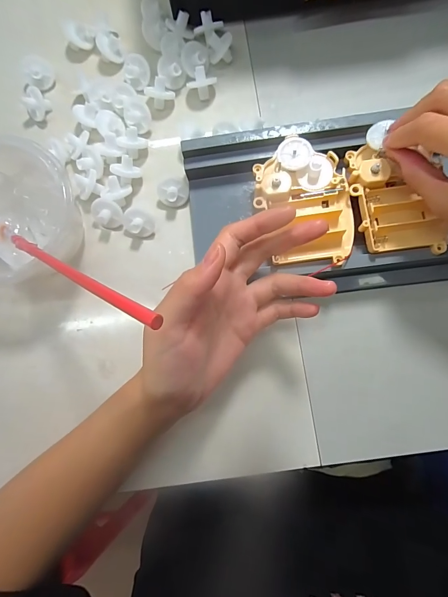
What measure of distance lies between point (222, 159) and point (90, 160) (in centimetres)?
12.0

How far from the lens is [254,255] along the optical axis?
8.69 inches

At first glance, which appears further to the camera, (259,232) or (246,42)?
(246,42)

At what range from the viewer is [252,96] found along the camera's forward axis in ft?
1.02

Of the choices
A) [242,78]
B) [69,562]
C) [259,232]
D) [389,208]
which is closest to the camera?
[259,232]

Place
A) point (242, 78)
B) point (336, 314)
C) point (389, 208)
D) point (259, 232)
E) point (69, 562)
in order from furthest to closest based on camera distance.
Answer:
point (69, 562) > point (242, 78) > point (336, 314) > point (389, 208) > point (259, 232)

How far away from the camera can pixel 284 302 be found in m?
0.23

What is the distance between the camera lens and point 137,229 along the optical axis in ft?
0.93

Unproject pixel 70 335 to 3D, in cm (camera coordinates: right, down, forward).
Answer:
(-14.1, 3.4, 29.6)

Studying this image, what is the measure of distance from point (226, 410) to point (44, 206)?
23.9 centimetres

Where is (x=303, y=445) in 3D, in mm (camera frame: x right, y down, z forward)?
(66, 124, 271)

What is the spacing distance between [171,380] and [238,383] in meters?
0.10

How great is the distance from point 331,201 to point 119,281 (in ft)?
0.65

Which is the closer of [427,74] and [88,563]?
[427,74]

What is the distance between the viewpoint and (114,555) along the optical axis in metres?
0.61

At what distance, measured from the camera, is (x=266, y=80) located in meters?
0.31

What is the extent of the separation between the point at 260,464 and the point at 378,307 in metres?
0.17

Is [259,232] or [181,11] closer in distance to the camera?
[259,232]

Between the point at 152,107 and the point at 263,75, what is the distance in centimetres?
11.2

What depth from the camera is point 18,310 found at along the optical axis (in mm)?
295

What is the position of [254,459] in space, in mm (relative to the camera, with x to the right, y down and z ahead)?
(26, 135, 272)

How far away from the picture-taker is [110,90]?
0.30 m

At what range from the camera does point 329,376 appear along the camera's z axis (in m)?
0.28
